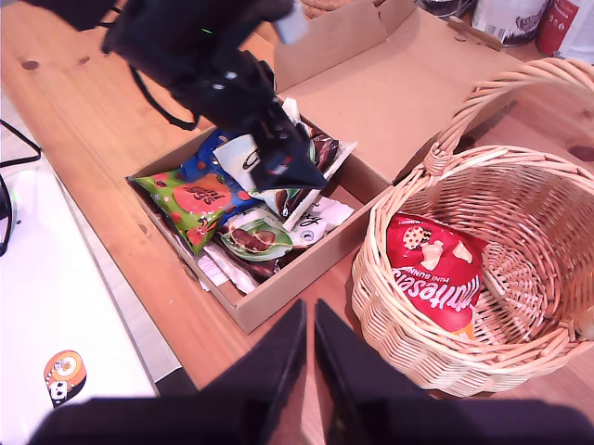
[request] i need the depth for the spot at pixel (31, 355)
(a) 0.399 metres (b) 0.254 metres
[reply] a
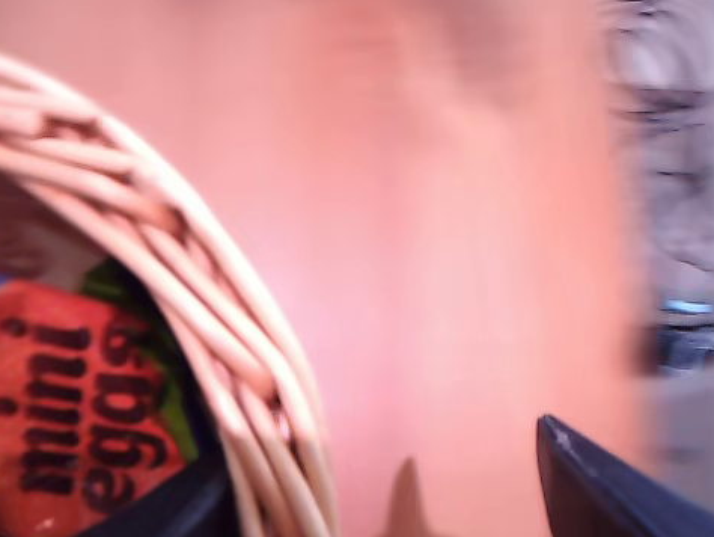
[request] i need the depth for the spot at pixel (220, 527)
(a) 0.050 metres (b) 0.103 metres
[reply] b
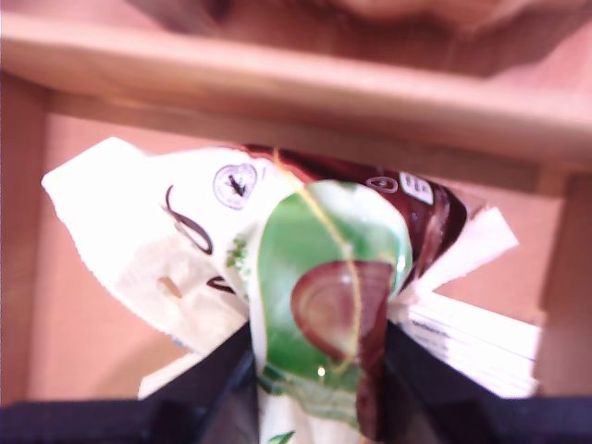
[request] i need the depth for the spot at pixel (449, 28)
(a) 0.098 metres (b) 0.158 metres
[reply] b
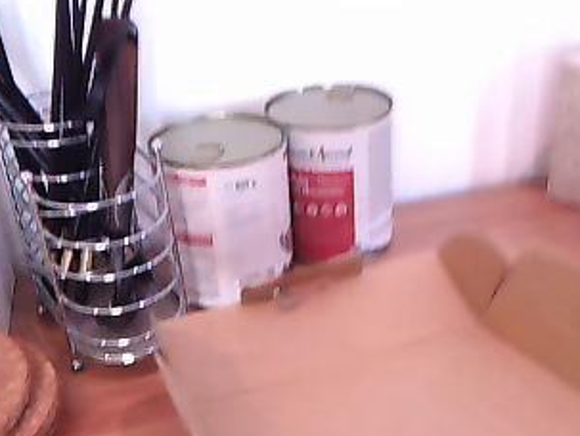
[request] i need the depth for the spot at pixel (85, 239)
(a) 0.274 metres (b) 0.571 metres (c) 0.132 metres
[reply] b
